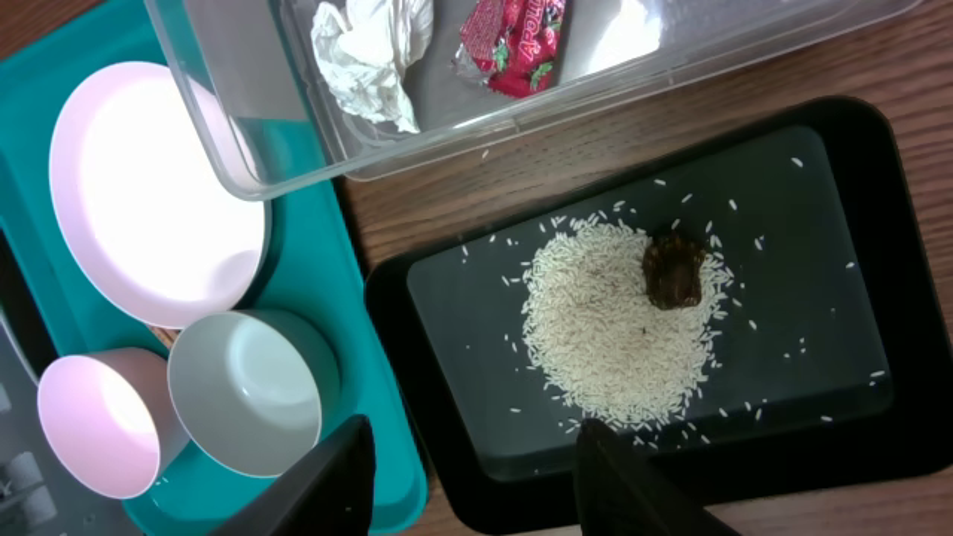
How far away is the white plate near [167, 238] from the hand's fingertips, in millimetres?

356 mm

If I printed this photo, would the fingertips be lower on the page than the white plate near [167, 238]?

yes

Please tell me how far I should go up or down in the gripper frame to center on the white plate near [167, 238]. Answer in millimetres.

60 mm down

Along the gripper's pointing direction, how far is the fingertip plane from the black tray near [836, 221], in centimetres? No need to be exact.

16 cm

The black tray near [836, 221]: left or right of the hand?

right

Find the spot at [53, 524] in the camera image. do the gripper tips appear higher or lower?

higher

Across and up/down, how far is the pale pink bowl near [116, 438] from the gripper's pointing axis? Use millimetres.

295 mm to the left, 222 mm down

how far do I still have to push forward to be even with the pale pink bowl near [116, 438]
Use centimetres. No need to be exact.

23 cm

